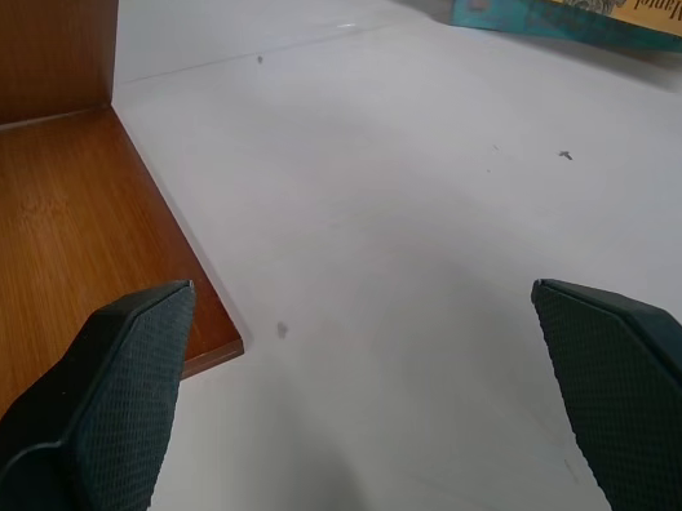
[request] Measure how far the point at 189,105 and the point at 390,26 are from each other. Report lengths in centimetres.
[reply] They're about 19.6 cm apart.
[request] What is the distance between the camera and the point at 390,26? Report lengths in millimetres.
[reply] I'd estimate 413 mm.
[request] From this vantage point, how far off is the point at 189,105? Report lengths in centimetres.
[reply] Estimated at 30.2 cm.
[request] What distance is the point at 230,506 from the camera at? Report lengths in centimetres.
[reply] 14.3 cm from the camera.
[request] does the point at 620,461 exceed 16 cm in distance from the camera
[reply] Nope
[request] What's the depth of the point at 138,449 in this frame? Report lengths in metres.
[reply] That's 0.072 m.
